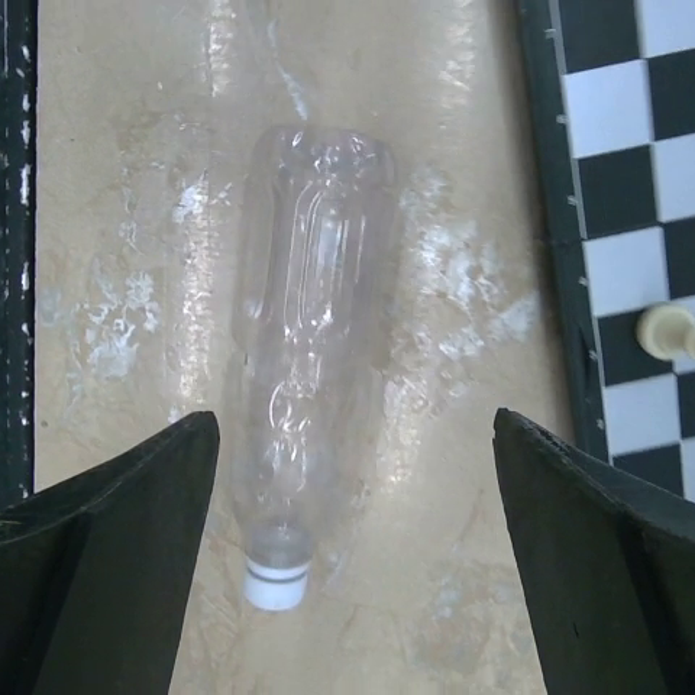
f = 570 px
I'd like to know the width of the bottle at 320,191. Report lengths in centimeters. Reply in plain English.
A gripper closing on the bottle at 320,191 needs an opening of about 7.3 cm.
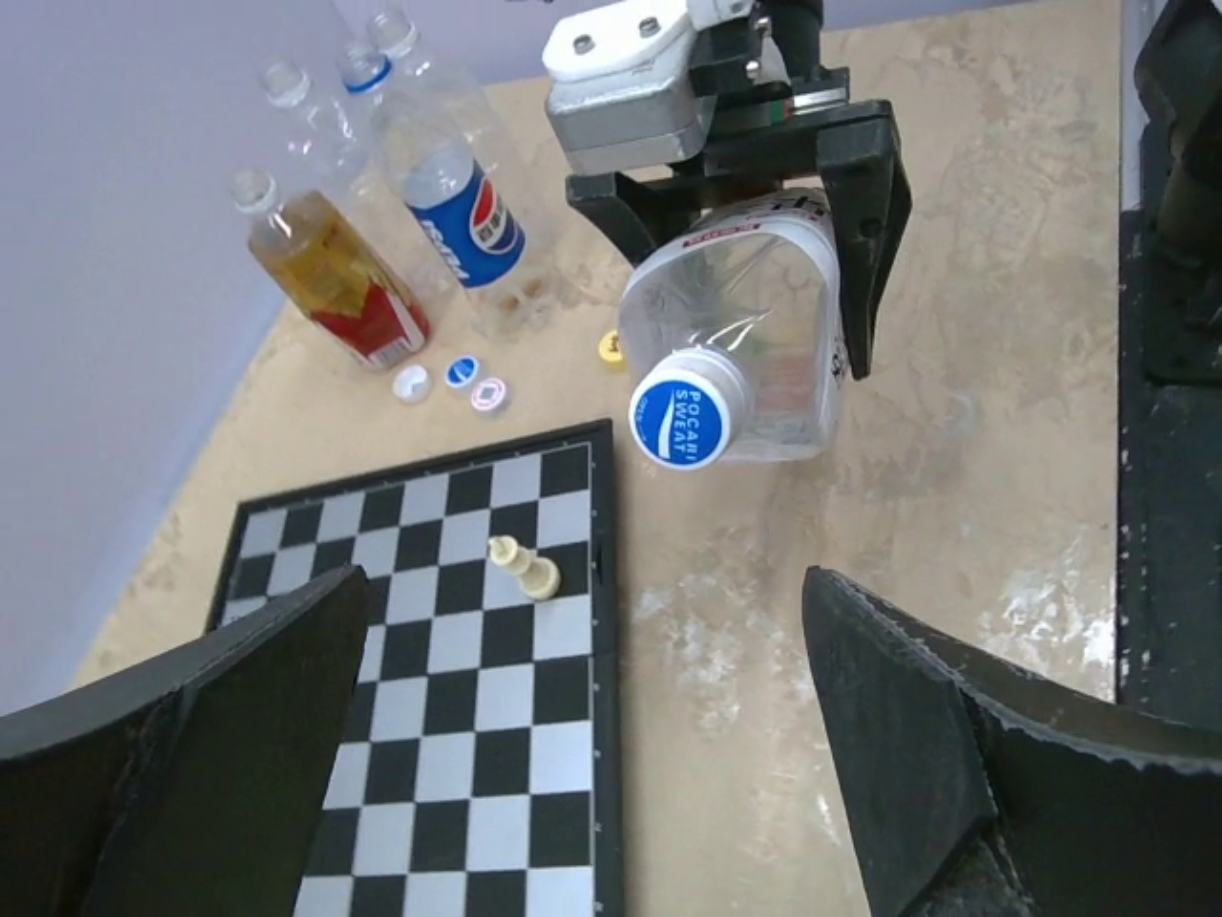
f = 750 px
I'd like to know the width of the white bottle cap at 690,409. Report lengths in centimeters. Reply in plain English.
A gripper closing on the white bottle cap at 690,409 needs an opening of about 3.5 cm.
